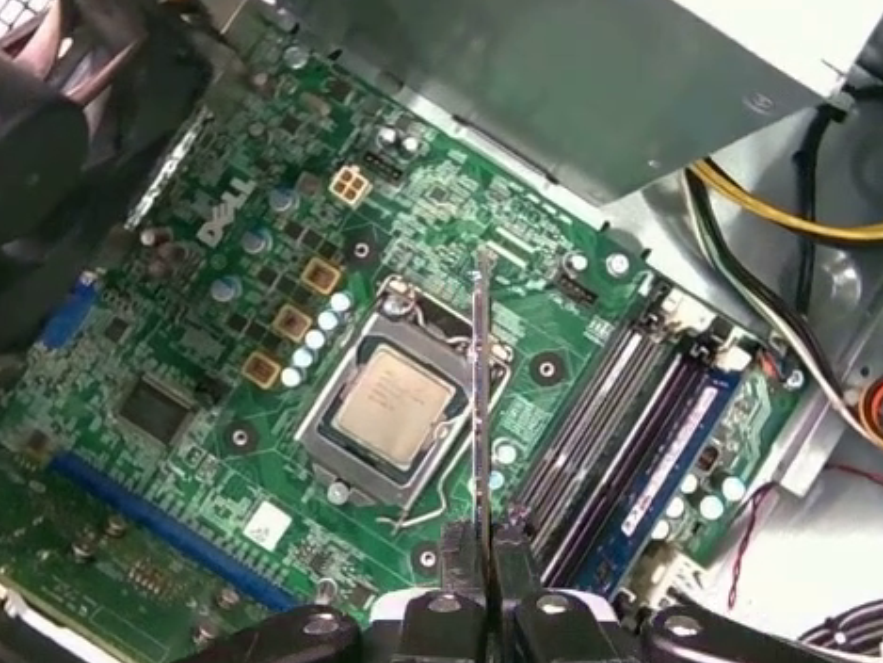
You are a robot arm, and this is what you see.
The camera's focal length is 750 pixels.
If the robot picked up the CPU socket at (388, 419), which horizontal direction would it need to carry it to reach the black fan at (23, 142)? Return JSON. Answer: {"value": "left"}
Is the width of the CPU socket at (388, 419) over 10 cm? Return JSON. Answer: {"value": false}
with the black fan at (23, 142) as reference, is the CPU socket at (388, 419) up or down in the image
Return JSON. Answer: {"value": "down"}
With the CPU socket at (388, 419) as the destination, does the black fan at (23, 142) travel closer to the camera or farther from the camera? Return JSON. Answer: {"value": "farther"}
